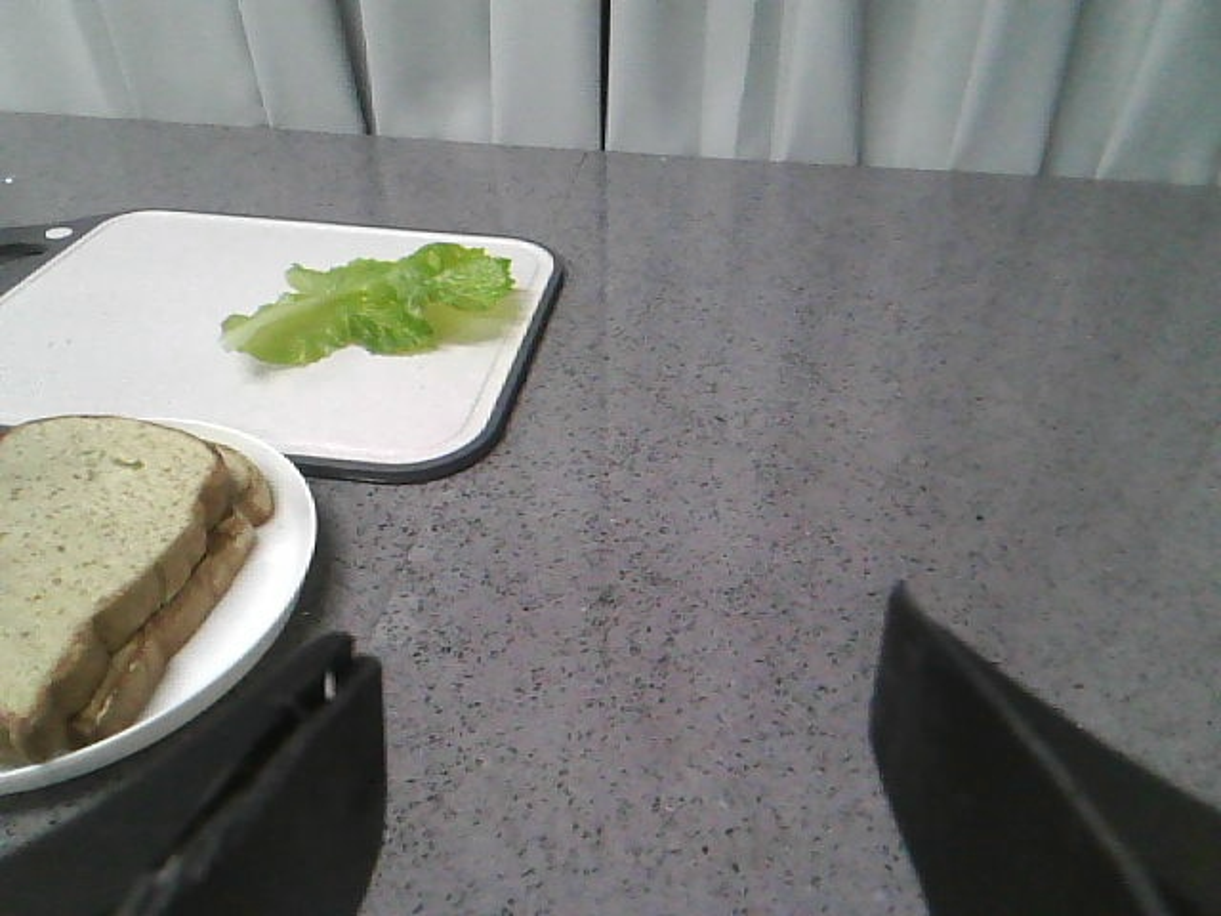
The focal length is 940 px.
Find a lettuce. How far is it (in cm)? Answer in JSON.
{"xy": [384, 306], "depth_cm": 50.5}
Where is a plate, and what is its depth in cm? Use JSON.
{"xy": [243, 624], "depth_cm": 34.0}
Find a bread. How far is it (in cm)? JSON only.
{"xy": [124, 525], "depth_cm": 33.8}
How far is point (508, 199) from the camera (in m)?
0.679
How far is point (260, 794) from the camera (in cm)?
8.2
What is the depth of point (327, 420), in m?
0.448
